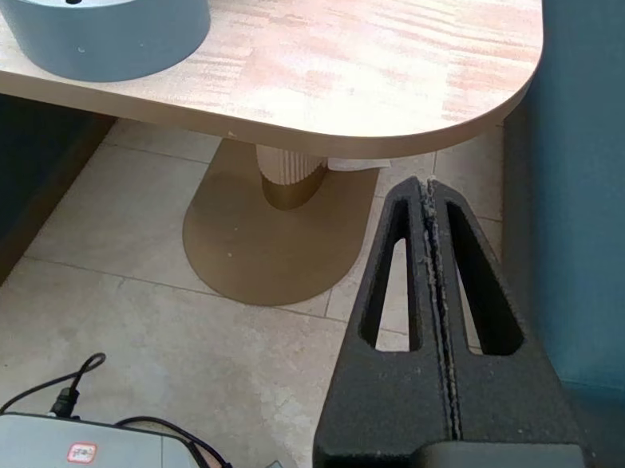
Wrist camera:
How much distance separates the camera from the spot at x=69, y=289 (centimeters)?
Approximately 107.6 cm.
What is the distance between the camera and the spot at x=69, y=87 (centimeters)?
About 32.4 cm.
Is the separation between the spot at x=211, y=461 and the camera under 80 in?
yes
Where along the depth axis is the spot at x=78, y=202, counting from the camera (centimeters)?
I'd estimate 119.4 cm.
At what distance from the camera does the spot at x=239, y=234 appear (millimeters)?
Looks like 1125 mm.
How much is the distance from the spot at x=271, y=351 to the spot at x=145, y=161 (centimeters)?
Best guess: 56.3 cm.
